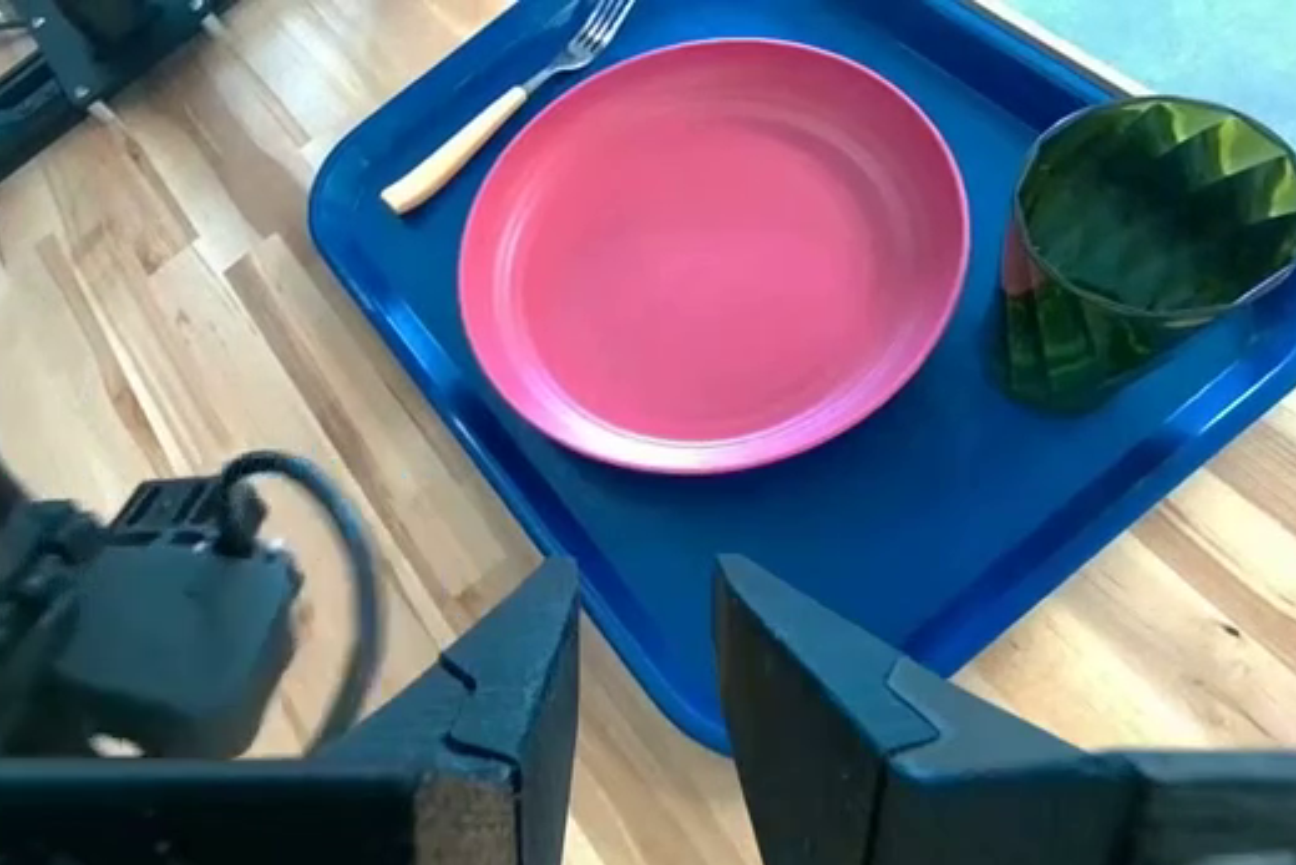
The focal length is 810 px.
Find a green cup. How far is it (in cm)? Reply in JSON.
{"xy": [1162, 225], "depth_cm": 32.2}
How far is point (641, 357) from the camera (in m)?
0.42
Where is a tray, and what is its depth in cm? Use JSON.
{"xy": [940, 514], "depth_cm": 36.6}
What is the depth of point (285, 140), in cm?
55.5
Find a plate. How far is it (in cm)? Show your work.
Position in the image: (719, 238)
Edge pixels: (462, 256), (965, 256)
Size in the image = 965 − 462 = 503 px
Physical size ≈ 25.0 cm
Depth = focal length × physical size / size in the image = 810 × 25.0 / 503 = 40.3 cm
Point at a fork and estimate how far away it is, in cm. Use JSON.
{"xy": [437, 170], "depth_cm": 49.3}
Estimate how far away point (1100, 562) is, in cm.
34.4
